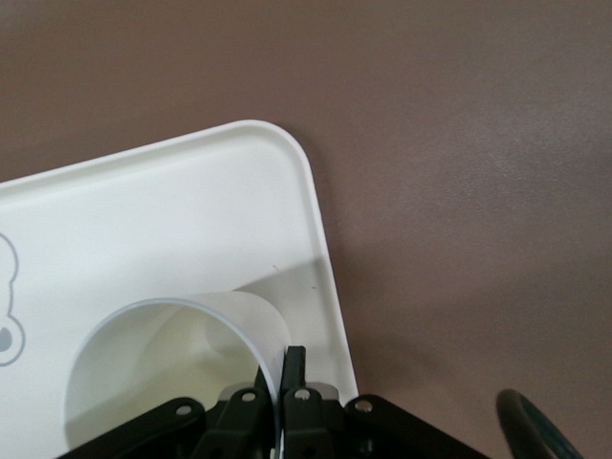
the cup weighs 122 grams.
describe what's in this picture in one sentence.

a black gripper is at the rim of a white cup on a white tray with rounded corners, which sits on a plain brown surface.

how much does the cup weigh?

122 grams

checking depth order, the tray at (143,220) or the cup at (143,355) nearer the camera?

cup

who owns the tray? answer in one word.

unknown

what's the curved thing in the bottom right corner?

it's a dark, curved piece that looks like a cable or tube.

